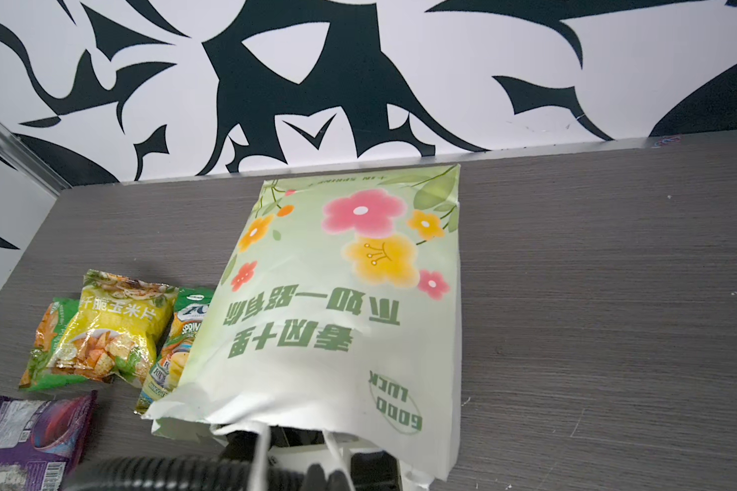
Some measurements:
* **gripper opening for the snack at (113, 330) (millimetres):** 98
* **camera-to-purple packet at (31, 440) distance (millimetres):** 393
